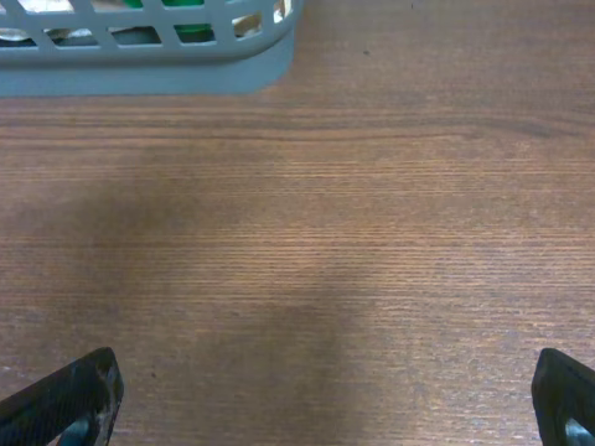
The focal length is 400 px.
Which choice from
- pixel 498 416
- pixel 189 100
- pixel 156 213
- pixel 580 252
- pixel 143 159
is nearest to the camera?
pixel 498 416

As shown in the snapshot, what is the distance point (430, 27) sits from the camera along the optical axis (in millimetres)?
293

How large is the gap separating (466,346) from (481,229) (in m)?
0.063

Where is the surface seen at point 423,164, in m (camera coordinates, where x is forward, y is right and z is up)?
(0.229, 0.074, 0.034)

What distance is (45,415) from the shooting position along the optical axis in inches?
2.92

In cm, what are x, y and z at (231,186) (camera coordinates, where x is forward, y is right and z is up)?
(23.6, -3.8, 2.1)

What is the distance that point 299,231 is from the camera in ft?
0.709

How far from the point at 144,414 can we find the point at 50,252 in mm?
106

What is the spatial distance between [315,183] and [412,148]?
6.3 cm

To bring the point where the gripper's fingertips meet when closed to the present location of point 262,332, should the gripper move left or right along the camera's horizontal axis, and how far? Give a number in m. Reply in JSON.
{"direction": "left", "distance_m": 0.024}

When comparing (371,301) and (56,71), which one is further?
(56,71)

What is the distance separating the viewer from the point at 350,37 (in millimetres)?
295

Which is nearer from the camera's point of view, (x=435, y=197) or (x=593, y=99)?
(x=435, y=197)

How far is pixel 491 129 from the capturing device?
0.779ft

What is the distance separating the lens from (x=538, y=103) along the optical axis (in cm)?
24.4

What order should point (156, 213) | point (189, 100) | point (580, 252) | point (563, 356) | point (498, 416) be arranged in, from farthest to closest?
point (189, 100)
point (156, 213)
point (580, 252)
point (498, 416)
point (563, 356)

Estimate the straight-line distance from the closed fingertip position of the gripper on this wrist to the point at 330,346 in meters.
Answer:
0.092

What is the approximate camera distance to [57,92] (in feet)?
0.952

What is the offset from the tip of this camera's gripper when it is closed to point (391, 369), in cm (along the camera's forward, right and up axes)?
(8.0, 3.4, -3.0)

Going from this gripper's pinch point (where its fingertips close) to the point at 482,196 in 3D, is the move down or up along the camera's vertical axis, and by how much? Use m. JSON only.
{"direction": "up", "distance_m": 0.049}

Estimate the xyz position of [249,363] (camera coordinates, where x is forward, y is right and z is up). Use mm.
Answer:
(184, -21, -64)

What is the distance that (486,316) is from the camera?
181mm

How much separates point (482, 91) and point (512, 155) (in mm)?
56

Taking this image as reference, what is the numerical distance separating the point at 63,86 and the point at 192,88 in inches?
3.46

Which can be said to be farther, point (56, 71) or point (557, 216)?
point (56, 71)

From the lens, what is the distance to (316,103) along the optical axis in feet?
0.865

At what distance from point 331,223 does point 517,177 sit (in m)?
0.109
